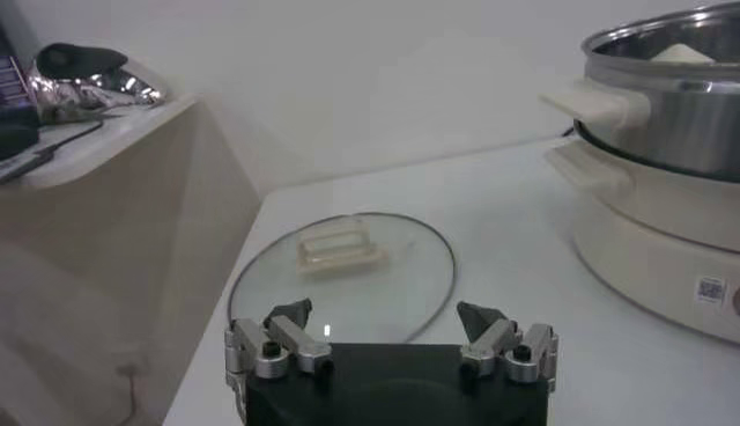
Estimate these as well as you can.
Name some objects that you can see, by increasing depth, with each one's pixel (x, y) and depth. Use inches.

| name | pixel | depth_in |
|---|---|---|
| stainless steel steamer pot | [663, 92] | 10.0 |
| white electric cooker | [668, 242] | 11.7 |
| glass pot lid | [365, 277] | 18.2 |

